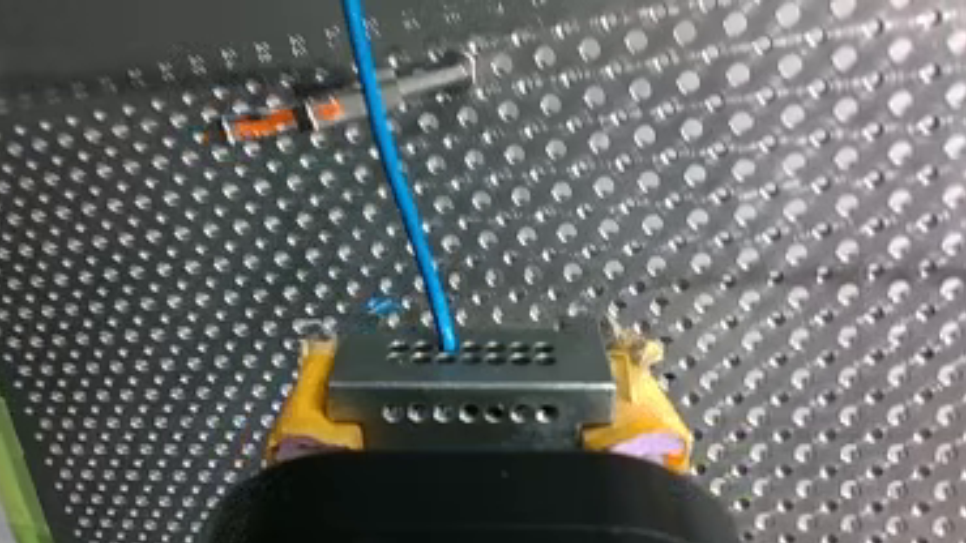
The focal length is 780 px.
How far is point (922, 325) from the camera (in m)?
0.341
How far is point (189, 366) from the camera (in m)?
0.482
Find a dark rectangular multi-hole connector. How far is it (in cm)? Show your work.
Location: (510, 392)
Edges: (329, 398), (613, 382)
Apparent size = sqrt((613 - 329)**2 + (398 - 382)**2) = 284 px
Physical size ~ 4.3 cm
Depth = focal length * physical size / apparent size = 780 * 4.3 / 284 = 11.8 cm
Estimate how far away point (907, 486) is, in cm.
37.0
